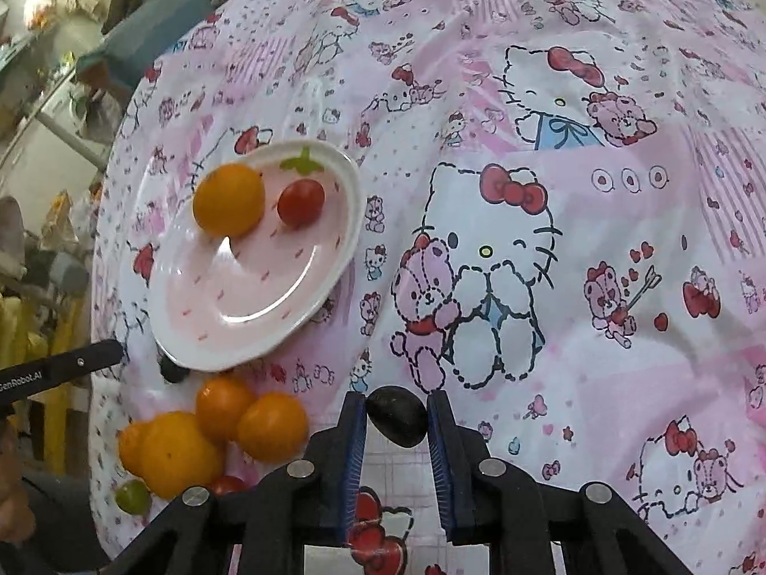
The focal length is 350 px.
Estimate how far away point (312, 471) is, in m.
0.076
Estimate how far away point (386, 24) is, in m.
0.327
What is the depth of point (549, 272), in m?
0.178
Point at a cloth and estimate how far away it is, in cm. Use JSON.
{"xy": [611, 174], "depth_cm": 18.2}
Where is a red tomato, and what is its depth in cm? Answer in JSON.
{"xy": [300, 204], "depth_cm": 23.7}
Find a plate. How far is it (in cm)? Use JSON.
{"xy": [318, 298], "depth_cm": 19.4}
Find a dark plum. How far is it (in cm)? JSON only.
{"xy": [396, 413], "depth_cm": 11.9}
